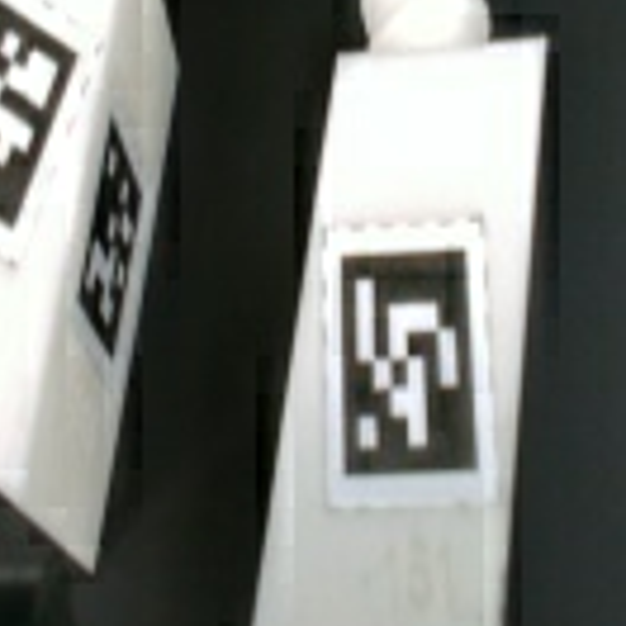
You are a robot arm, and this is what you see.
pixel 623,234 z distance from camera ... 15.3 centimeters
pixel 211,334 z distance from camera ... 15.3 centimeters
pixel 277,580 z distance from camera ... 10.9 centimeters
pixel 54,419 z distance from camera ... 12.2 centimeters
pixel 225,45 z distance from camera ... 16.6 centimeters
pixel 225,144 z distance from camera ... 16.1 centimeters
